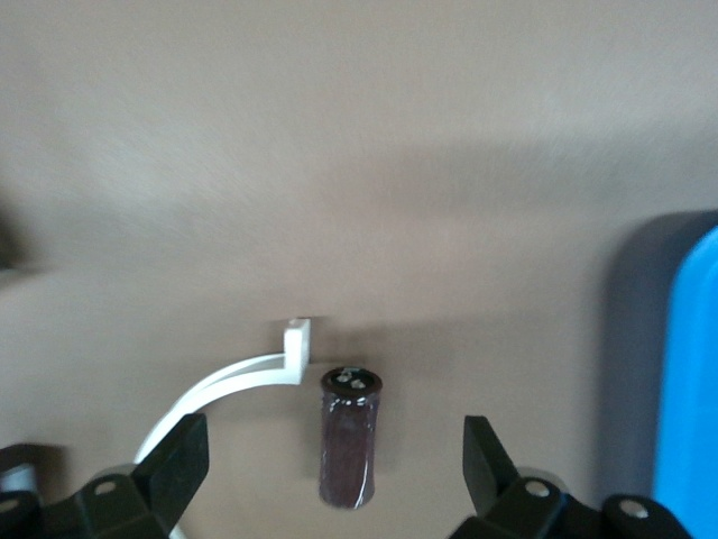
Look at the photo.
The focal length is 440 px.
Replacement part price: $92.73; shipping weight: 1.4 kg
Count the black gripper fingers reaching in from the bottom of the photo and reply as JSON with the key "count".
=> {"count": 2}
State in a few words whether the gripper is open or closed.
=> It is open
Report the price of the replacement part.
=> The replacement part costs $92.73.
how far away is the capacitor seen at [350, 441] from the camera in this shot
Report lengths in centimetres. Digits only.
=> 20.2
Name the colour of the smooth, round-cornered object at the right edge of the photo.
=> Bright blue
